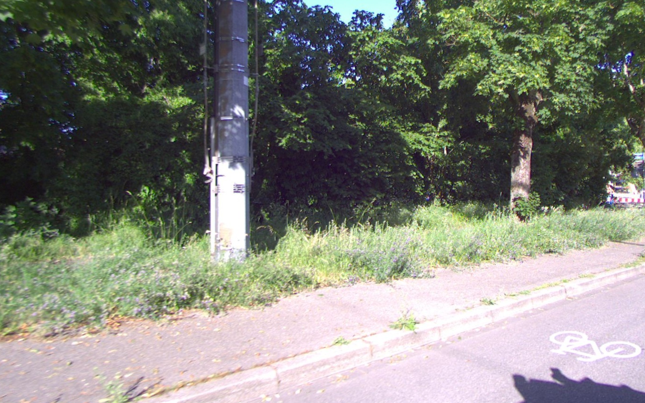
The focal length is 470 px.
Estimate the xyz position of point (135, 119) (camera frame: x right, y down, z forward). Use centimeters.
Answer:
(-488, -207, 1221)

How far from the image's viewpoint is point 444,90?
16.2 metres

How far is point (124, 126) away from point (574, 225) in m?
11.8

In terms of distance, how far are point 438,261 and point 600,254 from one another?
399 centimetres

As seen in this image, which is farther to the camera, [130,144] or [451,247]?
[130,144]

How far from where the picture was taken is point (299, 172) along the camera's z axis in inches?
529

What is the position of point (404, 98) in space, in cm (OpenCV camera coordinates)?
(290, -352, 1631)

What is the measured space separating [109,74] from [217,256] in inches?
337

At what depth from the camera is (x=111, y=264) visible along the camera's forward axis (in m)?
5.43

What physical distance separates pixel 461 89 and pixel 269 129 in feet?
27.6

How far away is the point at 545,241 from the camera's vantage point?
9.89 metres

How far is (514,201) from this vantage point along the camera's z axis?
12.3m

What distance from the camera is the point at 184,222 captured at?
9.50 metres

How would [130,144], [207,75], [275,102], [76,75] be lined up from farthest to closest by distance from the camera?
1. [76,75]
2. [130,144]
3. [275,102]
4. [207,75]

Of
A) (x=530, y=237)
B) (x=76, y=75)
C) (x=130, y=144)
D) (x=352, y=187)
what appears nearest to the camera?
(x=530, y=237)

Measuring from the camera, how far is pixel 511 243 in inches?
358

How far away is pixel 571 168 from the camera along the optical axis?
75.0ft

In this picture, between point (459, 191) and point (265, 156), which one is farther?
point (459, 191)

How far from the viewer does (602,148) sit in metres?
25.5

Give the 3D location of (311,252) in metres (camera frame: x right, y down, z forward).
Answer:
(-0.17, 0.75, 7.18)

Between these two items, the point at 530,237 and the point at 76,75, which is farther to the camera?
the point at 76,75

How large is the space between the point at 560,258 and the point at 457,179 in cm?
1012

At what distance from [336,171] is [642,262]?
9.13m
